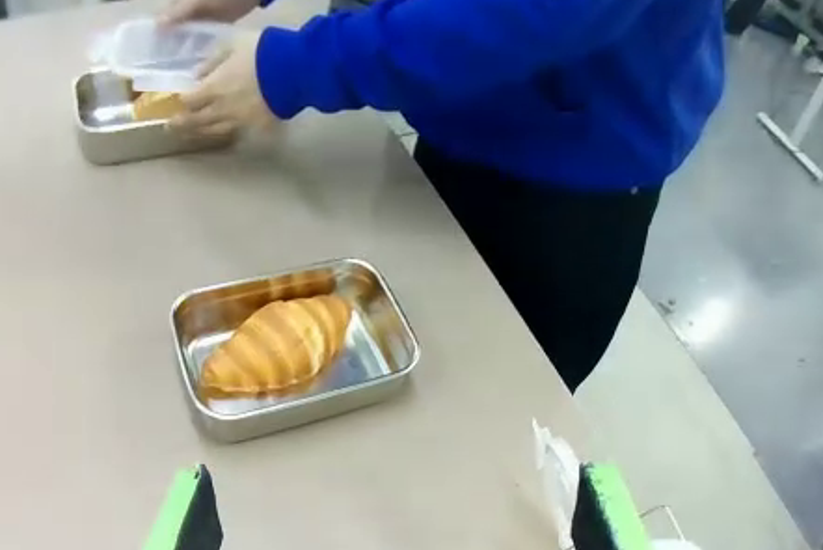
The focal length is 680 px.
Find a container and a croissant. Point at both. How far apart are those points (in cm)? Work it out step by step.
Container: at (380, 353), depth ≈ 59.2 cm
Croissant: at (289, 340), depth ≈ 54.0 cm
Gap across the image ≈ 7.7 cm
Depth gap = 59.2 - 54.0 = 5.2 cm
Distance = √(gap across the image² + depth gap²) = √(7.7² + 5.2²) = 9.3 cm
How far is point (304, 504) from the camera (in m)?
0.49
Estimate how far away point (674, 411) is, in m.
1.68
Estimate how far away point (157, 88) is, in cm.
72.4
